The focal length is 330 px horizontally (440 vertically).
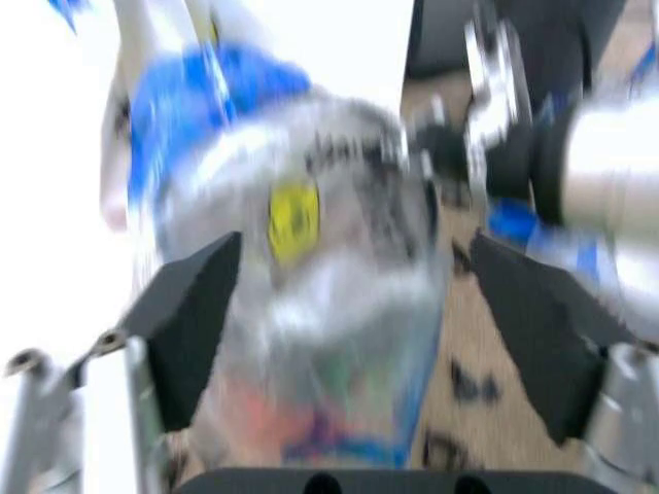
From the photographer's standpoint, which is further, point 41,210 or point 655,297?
point 655,297

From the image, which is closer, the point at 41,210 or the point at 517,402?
the point at 41,210

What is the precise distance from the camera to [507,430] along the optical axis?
0.500 metres

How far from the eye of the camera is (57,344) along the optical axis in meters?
0.474

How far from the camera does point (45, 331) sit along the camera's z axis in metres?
0.455

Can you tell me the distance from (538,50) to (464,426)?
0.567 meters

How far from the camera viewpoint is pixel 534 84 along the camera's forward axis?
688mm

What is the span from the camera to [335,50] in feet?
1.937

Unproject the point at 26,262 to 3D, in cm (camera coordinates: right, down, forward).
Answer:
(-36.6, 1.3, 40.2)

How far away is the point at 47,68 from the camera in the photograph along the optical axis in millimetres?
339

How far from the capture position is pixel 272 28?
42.9cm

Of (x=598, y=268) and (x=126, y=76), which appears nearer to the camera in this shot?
(x=126, y=76)

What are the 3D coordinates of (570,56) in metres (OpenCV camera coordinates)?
(0.481, -0.284, 0.652)

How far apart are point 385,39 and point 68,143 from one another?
1.821 feet

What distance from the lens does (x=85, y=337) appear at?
1.645ft

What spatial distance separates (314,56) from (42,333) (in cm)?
50.9

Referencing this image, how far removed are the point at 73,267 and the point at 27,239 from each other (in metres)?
0.059
